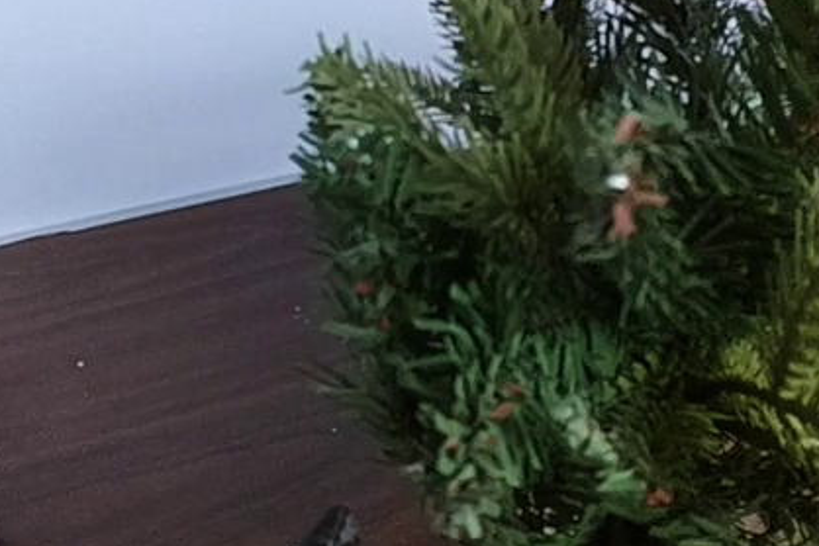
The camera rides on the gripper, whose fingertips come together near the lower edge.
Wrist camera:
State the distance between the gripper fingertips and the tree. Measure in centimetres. 5.2
